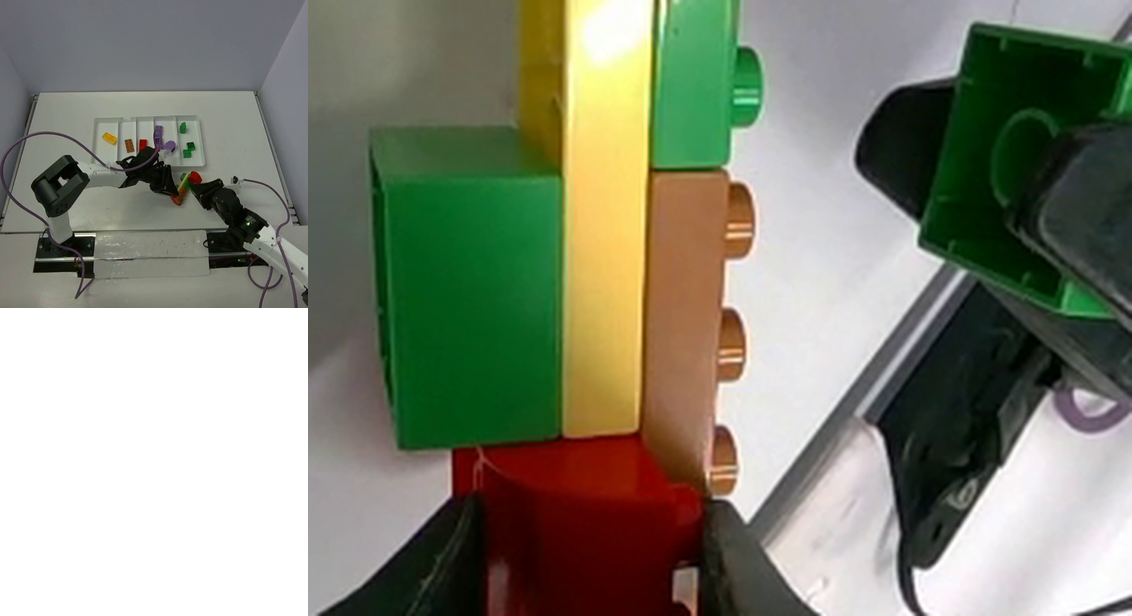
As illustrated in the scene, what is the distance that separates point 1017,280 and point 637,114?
5.7cm

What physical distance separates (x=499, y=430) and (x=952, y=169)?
72 mm

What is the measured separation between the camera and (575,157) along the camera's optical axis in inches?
4.95

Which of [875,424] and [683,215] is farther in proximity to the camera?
[875,424]

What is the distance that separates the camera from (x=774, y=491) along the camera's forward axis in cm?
29.1

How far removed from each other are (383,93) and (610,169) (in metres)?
0.048

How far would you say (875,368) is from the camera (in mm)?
314

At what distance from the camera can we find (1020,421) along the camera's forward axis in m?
0.379

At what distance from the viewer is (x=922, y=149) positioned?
6.82 inches

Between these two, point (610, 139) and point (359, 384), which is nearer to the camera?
point (610, 139)

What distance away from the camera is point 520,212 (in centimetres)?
12.6

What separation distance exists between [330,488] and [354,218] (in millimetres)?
41

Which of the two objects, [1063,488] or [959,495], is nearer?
[959,495]

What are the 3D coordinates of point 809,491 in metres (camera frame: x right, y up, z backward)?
(0.022, -0.046, -0.297)

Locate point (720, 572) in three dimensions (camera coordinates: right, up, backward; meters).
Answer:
(0.000, -0.026, -0.116)

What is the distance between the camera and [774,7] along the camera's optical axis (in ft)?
0.744

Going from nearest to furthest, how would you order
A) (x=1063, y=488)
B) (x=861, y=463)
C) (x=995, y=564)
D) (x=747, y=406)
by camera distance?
(x=747, y=406)
(x=861, y=463)
(x=995, y=564)
(x=1063, y=488)

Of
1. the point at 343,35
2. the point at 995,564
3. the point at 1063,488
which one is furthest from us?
the point at 1063,488

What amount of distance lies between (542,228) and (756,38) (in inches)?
4.30

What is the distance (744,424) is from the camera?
0.267 meters

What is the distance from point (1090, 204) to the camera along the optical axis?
0.439 ft

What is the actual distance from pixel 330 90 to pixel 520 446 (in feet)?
0.177

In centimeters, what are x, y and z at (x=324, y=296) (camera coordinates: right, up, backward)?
(-5.4, 0.2, -16.1)
